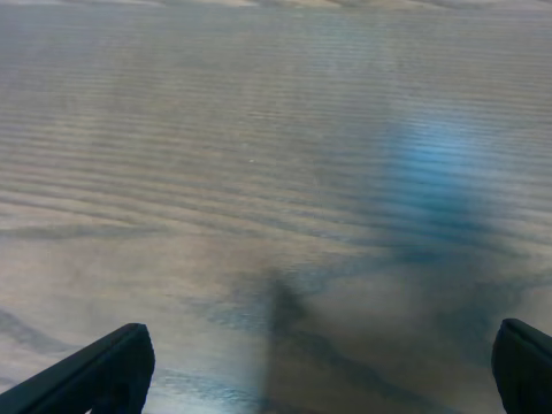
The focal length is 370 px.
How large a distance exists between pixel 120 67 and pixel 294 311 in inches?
8.26

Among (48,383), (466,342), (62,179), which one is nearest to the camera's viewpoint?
(48,383)

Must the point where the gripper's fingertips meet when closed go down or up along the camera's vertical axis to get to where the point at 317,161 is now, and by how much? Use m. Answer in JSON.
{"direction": "up", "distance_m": 0.060}

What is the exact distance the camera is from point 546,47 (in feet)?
0.72

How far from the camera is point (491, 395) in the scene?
14.9cm

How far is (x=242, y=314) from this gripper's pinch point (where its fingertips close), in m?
0.09

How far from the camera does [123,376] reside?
89 millimetres

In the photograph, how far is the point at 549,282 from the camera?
0.16 m

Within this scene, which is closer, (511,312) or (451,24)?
(511,312)

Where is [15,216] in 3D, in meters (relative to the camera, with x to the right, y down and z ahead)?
(-0.149, 0.006, 0.230)

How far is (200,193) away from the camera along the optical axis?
0.22 m

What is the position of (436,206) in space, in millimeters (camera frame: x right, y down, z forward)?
(84, 0, 188)

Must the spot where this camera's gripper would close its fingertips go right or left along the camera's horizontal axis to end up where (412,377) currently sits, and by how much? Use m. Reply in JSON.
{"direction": "right", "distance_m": 0.050}

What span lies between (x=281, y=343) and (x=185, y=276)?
2.36 inches

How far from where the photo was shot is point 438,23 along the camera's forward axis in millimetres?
242

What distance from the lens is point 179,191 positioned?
8.62 inches

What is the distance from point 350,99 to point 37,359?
21.6 centimetres

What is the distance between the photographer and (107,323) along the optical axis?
0.633ft

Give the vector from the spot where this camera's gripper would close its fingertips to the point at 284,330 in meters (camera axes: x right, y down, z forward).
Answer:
(-0.005, 0.024, 0.081)

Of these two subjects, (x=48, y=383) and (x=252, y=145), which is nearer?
(x=48, y=383)

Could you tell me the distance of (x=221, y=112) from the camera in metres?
0.24

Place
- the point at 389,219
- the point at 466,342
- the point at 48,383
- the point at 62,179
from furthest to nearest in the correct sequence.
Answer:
the point at 62,179 > the point at 389,219 > the point at 466,342 > the point at 48,383

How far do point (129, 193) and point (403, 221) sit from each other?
0.15 meters

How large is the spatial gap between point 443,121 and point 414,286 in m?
0.10

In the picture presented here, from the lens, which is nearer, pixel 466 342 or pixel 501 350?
pixel 501 350

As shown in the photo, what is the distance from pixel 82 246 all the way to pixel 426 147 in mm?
198

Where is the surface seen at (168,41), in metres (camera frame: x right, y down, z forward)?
(-0.076, -0.118, 0.275)
